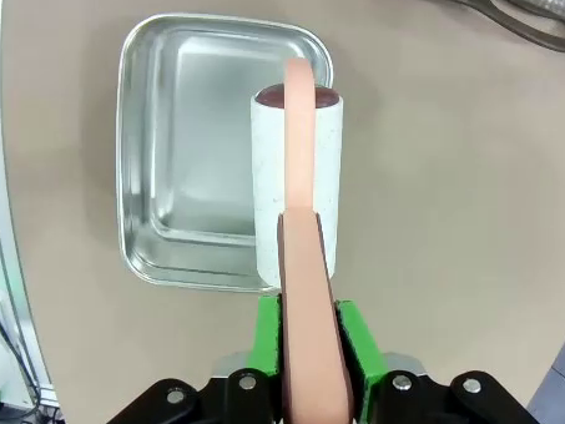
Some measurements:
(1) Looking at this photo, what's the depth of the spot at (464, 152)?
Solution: 34.6 cm
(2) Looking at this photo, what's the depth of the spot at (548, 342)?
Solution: 45.5 cm
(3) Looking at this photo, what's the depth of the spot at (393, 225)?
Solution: 37.1 cm
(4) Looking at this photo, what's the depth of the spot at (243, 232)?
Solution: 36.3 cm
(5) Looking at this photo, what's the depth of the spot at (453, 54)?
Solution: 31.0 cm
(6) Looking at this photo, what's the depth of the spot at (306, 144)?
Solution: 17.7 cm
